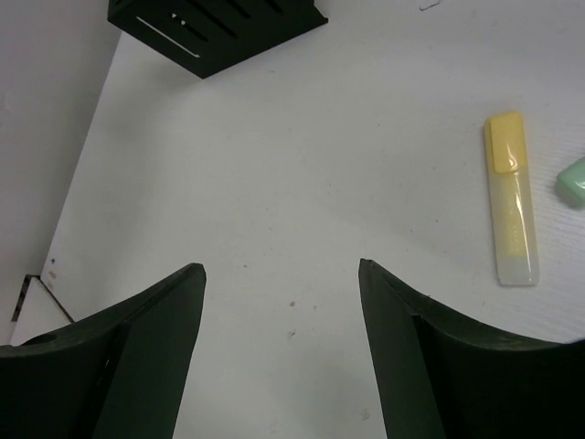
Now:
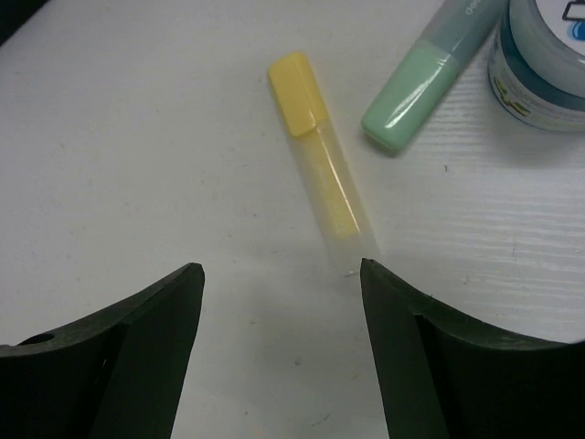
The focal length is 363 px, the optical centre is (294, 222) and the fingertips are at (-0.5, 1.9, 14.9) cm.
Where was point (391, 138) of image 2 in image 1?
[582, 195]
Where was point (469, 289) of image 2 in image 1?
out of view
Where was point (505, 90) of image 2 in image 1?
out of view
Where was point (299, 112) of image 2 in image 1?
[505, 157]
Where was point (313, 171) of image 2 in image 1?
[503, 201]
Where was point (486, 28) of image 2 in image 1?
out of view
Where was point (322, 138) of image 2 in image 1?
[517, 179]
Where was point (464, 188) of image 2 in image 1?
out of view
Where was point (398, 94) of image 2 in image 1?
out of view
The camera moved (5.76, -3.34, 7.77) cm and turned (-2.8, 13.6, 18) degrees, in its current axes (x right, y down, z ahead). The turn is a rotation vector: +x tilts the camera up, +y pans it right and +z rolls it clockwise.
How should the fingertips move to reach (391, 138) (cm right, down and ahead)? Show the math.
Match in image 1: (582, 195)
Lens distortion: too large to triangulate
Depth ≈ 16.2 cm
Right of the camera = (x - centre x) × depth / focal length = (391 - 294) × 16.2 / 363 = 4.3 cm
Down from the camera = (y - centre y) × depth / focal length = (138 - 222) × 16.2 / 363 = -3.7 cm
From the fingertips = (right, down, depth) - fingertips = (4.3, -3.7, 16.2) - (-0.5, 1.9, 14.9) = (4.8, -5.6, 1.3) cm
Between the fingers? no
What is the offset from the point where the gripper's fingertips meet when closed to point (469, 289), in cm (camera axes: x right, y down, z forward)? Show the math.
Match in image 1: out of view, so can't triangulate
Depth ≈ 16.7 cm
Right of the camera = (x - centre x) × depth / focal length = (469 - 294) × 16.7 / 363 = 8.1 cm
Down from the camera = (y - centre y) × depth / focal length = (289 - 222) × 16.7 / 363 = 3.1 cm
From the fingertips = (right, down, depth) - fingertips = (8.1, 3.1, 16.7) - (-0.5, 1.9, 14.9) = (8.6, 1.2, 1.8) cm
Between the fingers? no
